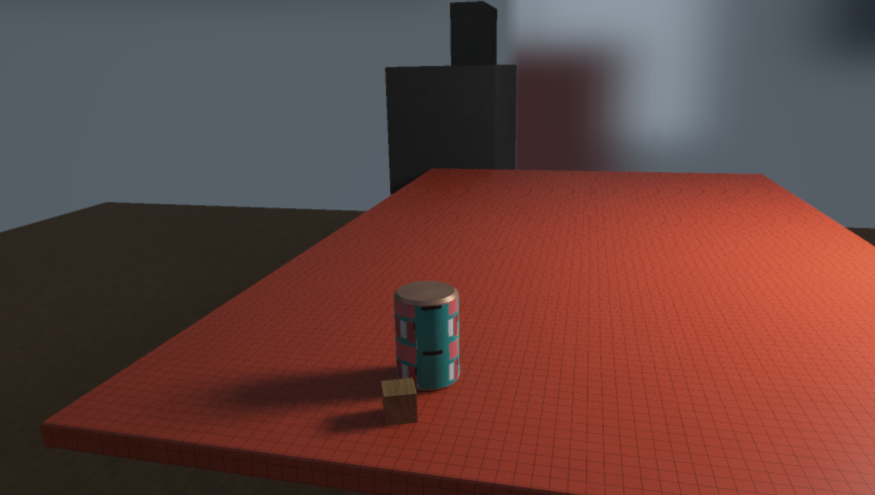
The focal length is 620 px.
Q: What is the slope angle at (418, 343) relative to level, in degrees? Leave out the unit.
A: 90
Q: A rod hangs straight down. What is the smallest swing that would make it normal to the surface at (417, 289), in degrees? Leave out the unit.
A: 0
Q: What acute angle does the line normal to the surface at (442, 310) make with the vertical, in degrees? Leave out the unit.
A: 90
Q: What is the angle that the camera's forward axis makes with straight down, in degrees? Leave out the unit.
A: 74
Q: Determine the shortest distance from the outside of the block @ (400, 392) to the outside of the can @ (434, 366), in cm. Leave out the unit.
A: 2.8
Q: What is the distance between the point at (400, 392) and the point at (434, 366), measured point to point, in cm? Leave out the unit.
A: 6.7
